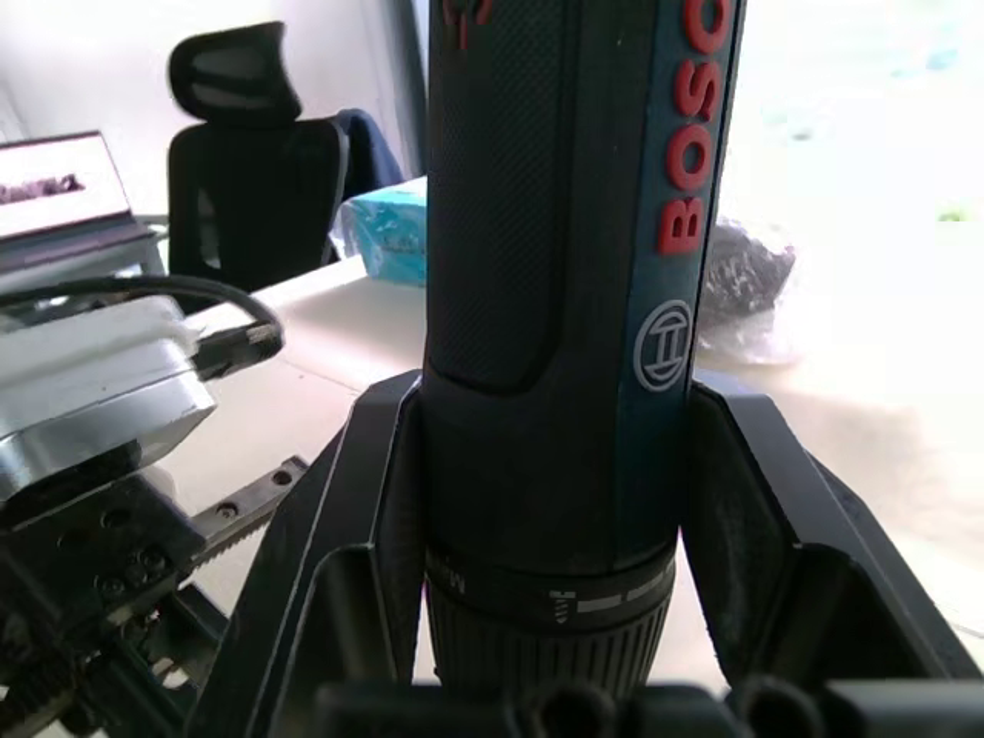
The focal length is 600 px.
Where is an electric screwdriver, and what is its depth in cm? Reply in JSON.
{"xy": [578, 111], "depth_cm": 5.9}
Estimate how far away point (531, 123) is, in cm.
6.1
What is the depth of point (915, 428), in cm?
32.0
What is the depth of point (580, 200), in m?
0.061
